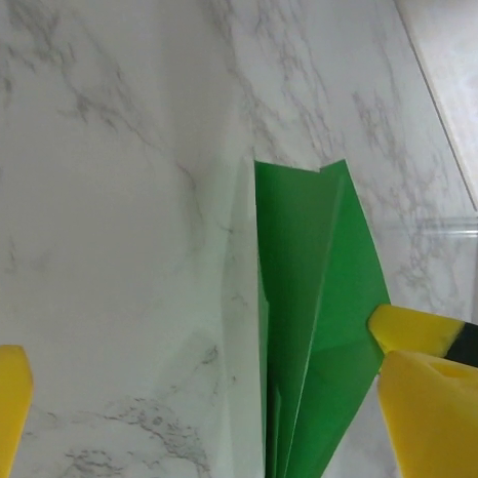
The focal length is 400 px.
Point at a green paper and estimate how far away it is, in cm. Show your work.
Position in the image: (323, 286)
Opposite edges: (319, 172), (329, 458)
Apparent size = √((329 - 319)² + (458 - 172)²) = 286 px
Actual size ≈ 13.7 cm
Distance = focal length × actual size / apparent size = 400 × 13.7 / 286 = 19.2 cm
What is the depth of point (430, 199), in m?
0.53
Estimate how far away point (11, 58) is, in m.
0.14
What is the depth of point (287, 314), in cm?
19.4
